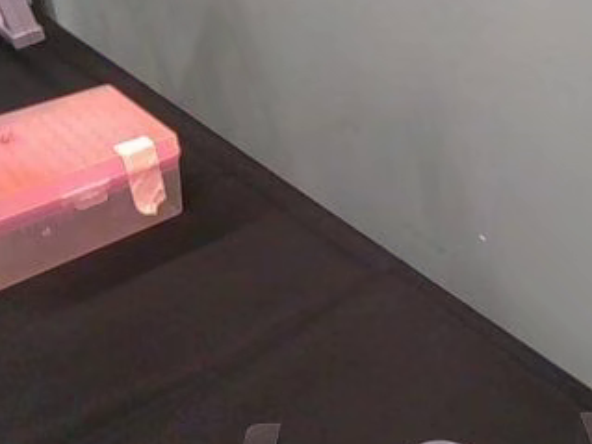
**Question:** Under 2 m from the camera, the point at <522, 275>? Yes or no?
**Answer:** yes

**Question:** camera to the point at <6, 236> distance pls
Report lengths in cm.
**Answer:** ~38.6 cm

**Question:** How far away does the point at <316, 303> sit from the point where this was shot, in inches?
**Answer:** ~15.1 in

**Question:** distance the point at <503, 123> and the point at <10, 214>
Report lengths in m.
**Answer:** ~0.535 m

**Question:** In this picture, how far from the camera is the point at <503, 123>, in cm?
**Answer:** ~76.1 cm

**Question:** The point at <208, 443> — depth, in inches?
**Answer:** ~12.8 in

